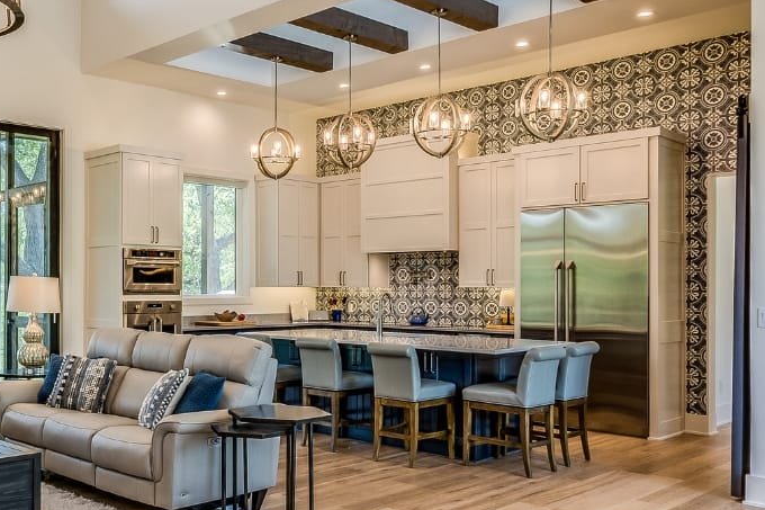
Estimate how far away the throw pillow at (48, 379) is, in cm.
569.9
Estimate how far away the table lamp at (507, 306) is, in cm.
828.9
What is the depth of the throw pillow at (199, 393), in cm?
454.7
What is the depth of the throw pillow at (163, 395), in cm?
464.8
